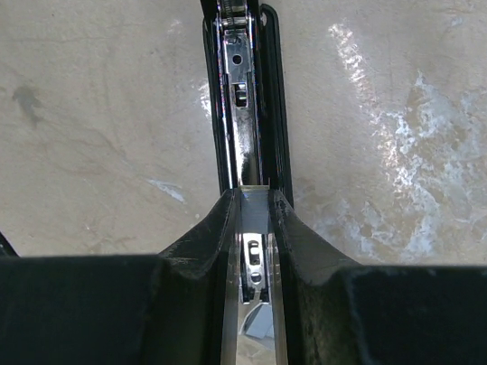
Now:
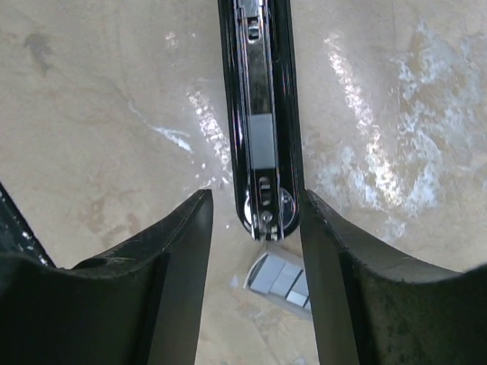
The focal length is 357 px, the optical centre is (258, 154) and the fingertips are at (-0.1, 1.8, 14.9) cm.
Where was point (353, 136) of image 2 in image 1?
[349, 189]
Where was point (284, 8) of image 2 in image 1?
[274, 67]
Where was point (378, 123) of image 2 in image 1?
[374, 176]
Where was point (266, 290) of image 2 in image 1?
[261, 335]
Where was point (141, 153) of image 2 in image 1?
[134, 202]
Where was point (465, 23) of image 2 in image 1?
[467, 78]
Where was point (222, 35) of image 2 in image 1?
[211, 96]
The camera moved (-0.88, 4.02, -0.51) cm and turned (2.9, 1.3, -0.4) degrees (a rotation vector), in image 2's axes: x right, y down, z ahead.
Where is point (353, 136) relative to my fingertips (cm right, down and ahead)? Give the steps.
Same point in image 1: (349, 189)
Lens distortion: small
Corrected for the turn = (349, 189) rotated by (-2.9, -1.3, 0.4) degrees = (341, 208)
Disparity in y = 208 − 136 = 72 px
Pixels from centre = 208 − 154 = 54 px
Depth = (focal length × move down − pixels from centre × move ahead) / disparity = (357 × 4.02 − 54 × (-0.51)) / 72 = (1435.14 − (-27.54)) / 72 = 1462.68 / 72 = 20.3 cm
Right of the camera = (x − centre x) × depth / focal length = (353 − 258) × 20.3 / 357 = 5.4 cm
Down from the camera = (y − centre y) × depth / focal length = (136 − 154) × 20.3 / 357 = -1.0 cm
From the fingertips = (right, down, depth) − fingertips = (5.4, -1.0, 20.3) − (-0.1, 1.8, 14.9) = (5.5, -2.8, 5.4) cm
Between the fingers? no
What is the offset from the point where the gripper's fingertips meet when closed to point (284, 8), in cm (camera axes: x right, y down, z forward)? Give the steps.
Same point in image 1: (274, 67)
Lens distortion: small
Corrected for the turn = (274, 67) rotated by (-2.9, -1.3, 0.4) degrees = (266, 86)
Disparity in y = 86 − 8 = 78 px
Pixels from centre = 86 − 154 = -68 px
Depth = (focal length × move down − pixels from centre × move ahead) / disparity = (357 × 4.02 − (-68) × (-0.51)) / 78 = (1435.14 − 34.68) / 78 = 1400.46 / 78 = 18.0 cm
Right of the camera = (x − centre x) × depth / focal length = (284 − 258) × 18.0 / 357 = 1.3 cm
Down from the camera = (y − centre y) × depth / focal length = (8 − 154) × 18.0 / 357 = -7.4 cm
From the fingertips = (right, down, depth) − fingertips = (1.3, -7.4, 18.0) − (-0.1, 1.8, 14.9) = (1.4, -9.2, 3.1) cm
Between the fingers? no
